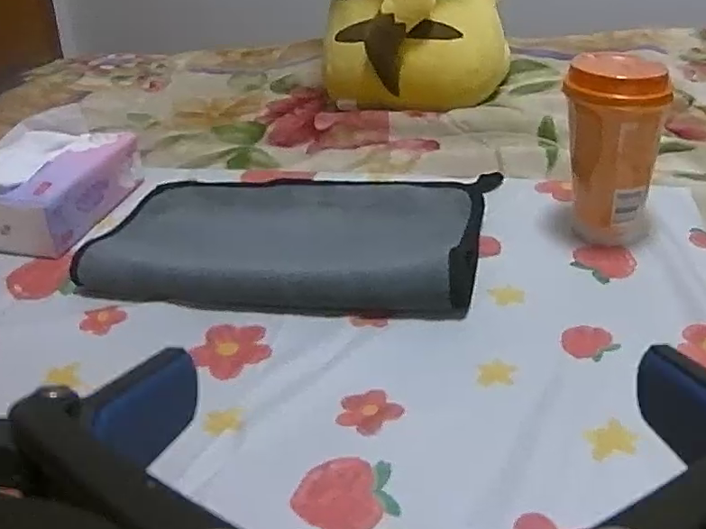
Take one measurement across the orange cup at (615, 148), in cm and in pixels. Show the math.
Physical size: about 6.6 cm
Endpoints: (570, 148), (658, 148)
Size in the image = 658 - 570 = 88 px
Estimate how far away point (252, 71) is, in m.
1.055
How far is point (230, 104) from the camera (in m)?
0.932
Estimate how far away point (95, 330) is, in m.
0.425
